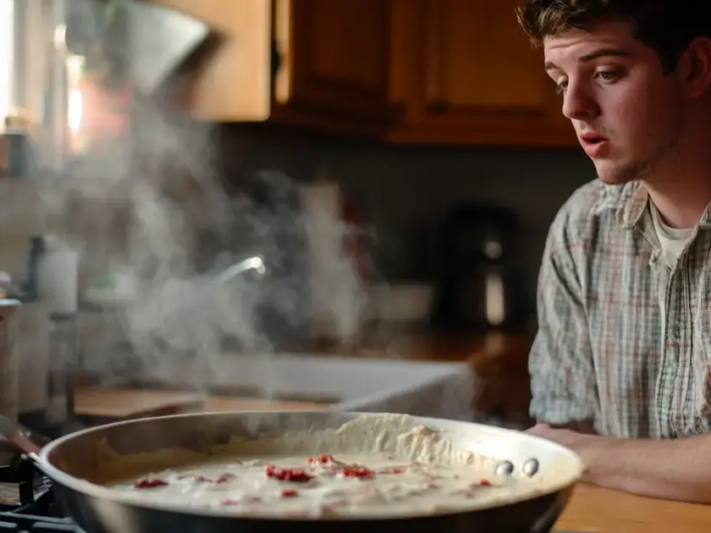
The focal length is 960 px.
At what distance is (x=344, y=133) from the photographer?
8.73 feet

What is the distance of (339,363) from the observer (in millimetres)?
2229

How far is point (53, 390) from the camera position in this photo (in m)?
1.38

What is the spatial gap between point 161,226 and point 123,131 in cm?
28

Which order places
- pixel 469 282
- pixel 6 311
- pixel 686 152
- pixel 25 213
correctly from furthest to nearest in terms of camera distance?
pixel 469 282 → pixel 25 213 → pixel 686 152 → pixel 6 311

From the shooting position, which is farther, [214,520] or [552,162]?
[552,162]

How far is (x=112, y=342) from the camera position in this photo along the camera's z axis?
195 cm

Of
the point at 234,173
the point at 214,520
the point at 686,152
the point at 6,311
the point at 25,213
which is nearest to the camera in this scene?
the point at 214,520

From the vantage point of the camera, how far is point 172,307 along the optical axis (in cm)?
212

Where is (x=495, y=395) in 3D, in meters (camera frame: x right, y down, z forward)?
(0.34, 0.32, 2.36)

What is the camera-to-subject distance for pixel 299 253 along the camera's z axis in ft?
8.62

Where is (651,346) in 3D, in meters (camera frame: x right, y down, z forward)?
(0.46, 0.12, 1.49)

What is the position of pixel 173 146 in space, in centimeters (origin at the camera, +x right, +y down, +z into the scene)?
(-42, -28, 225)

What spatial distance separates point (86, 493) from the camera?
650mm

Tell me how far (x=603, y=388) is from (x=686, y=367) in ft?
0.53

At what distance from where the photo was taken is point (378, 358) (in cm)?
227

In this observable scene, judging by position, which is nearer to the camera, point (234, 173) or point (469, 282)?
point (234, 173)

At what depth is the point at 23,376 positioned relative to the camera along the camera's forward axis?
4.25 feet

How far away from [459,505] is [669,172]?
92 centimetres

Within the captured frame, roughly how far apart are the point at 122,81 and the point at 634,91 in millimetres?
1166

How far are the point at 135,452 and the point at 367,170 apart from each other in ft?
7.91

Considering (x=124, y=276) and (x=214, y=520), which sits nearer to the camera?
(x=214, y=520)

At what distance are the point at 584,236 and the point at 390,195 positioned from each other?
71.3 inches
